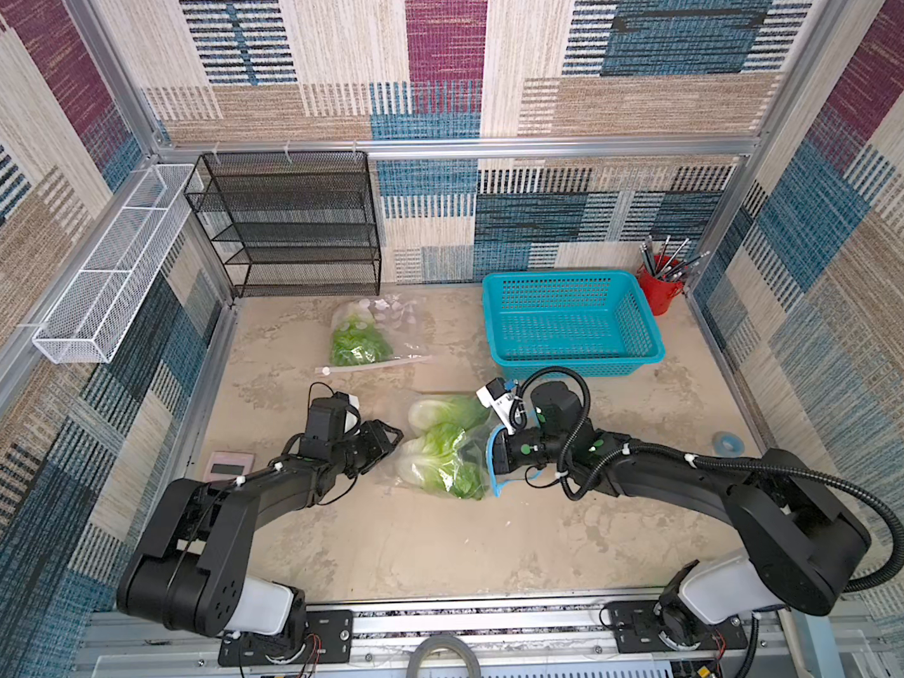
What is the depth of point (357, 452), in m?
0.804
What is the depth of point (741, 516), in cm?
45.4
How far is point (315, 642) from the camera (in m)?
0.739
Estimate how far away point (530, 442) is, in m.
0.743
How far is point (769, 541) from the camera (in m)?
0.444
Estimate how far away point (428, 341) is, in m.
1.122
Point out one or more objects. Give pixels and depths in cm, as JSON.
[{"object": "clear pink-zip lettuce bag", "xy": [374, 330], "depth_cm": 104.6}, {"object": "black wire shelf rack", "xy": [289, 224], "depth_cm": 112.2}, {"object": "grey tape roll", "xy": [436, 643], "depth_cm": 71.9}, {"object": "red utensil cup", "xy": [661, 289], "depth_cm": 109.6}]
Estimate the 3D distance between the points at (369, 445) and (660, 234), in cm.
85.3
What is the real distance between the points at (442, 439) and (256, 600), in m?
0.375
